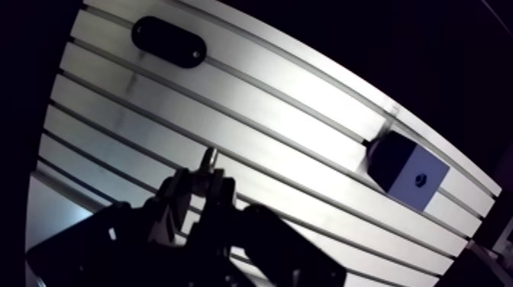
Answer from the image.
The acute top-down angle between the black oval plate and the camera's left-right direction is 28 degrees.
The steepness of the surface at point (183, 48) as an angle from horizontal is 3 degrees.
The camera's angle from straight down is 16 degrees.
